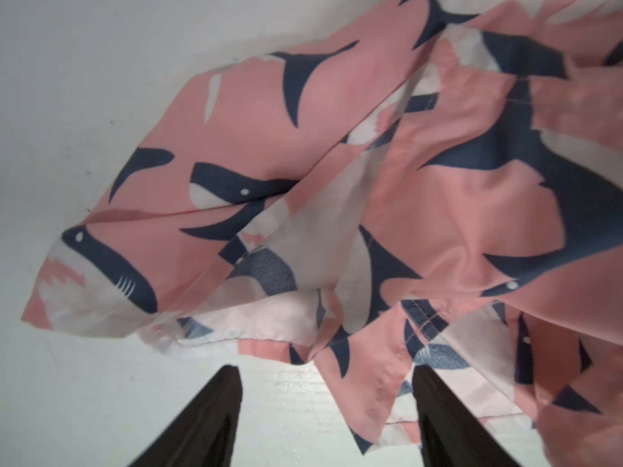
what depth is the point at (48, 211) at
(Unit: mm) Roughly 172 mm from the viewpoint.
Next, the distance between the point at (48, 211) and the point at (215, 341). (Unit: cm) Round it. I'd say 13 cm.
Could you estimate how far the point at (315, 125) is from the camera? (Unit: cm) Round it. The point at (315, 125) sits about 14 cm away.
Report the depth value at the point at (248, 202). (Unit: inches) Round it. It's 6 in away.
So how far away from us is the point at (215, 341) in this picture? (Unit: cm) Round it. Depth: 16 cm.
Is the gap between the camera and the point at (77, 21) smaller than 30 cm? yes
